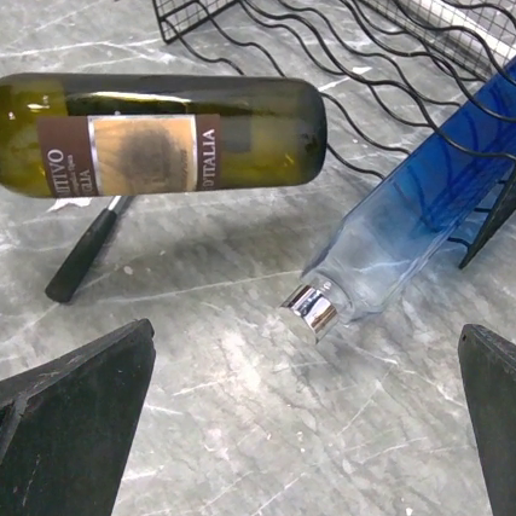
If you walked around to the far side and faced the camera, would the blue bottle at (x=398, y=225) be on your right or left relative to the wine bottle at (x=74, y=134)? left
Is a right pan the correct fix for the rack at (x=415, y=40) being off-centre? yes
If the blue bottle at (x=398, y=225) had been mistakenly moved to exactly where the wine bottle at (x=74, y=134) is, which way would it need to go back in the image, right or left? right
